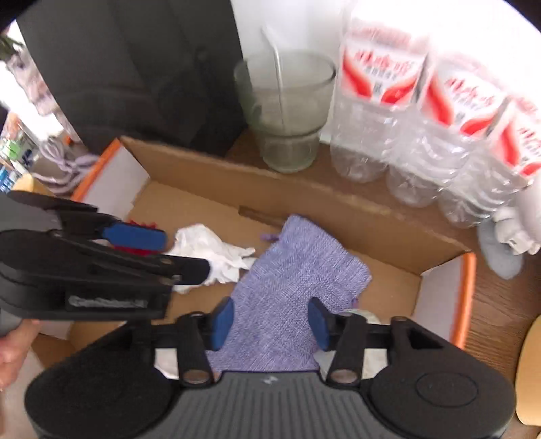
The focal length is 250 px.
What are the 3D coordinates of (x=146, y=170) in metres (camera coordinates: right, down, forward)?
(-0.141, -0.083, 0.251)

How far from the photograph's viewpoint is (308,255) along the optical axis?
7.52 inches

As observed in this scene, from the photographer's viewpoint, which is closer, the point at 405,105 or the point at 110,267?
the point at 110,267

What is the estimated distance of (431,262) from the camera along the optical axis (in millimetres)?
170

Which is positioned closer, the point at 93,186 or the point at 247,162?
the point at 93,186

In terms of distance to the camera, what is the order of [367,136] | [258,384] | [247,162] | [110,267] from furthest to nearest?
1. [247,162]
2. [367,136]
3. [110,267]
4. [258,384]

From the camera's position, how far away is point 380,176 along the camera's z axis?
23.7 cm

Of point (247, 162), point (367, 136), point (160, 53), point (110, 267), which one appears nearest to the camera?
point (110, 267)

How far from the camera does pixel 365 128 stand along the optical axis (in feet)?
0.56

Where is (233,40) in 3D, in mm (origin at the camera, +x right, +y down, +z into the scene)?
(-37, -196, 183)

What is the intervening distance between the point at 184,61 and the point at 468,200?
27.2 cm

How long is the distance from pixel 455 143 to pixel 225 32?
21.7 centimetres

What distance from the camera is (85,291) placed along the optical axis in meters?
0.07

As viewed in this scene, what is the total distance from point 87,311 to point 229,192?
6.39 inches

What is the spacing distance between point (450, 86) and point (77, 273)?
0.22 meters

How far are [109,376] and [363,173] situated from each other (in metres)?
0.25

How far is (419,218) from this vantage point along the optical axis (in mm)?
221

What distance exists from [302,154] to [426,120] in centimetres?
12.2

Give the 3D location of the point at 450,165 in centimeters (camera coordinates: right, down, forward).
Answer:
(14.5, -6.3, 15.8)

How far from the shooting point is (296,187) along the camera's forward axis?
16.9cm

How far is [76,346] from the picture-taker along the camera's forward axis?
0.646 feet

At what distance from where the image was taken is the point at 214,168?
0.19 metres
